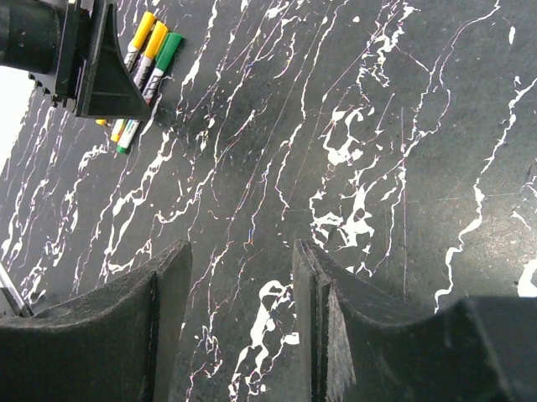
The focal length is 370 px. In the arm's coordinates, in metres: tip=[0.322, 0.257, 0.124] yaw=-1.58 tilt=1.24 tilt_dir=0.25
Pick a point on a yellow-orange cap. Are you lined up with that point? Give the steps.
Yellow-orange cap: pixel (160, 29)
Spot straight below the gripper: (345, 268)
Gap right in the image ~ -0.182 m
Gap up in the image ~ 0.266 m
Image right, in the arm's axes = (cos(yaw), sin(yaw)) = (cos(-1.58), sin(-1.58)) = (-0.009, -1.000)
Image up, in the arm's axes = (-sin(yaw), cos(yaw)) = (1.000, -0.009)
Move = gap right * image right + gap up * image up = -0.182 * (-0.009, -1.000) + 0.266 * (1.000, -0.009) = (0.268, 0.180) m
Goal = tip + move = (0.322, 0.257) + (0.268, 0.180) = (0.590, 0.437) m
Length of the move = sqrt(0.268**2 + 0.180**2) = 0.323 m
Lined up (within 0.02 m)? 0.323 >= 0.02, so no
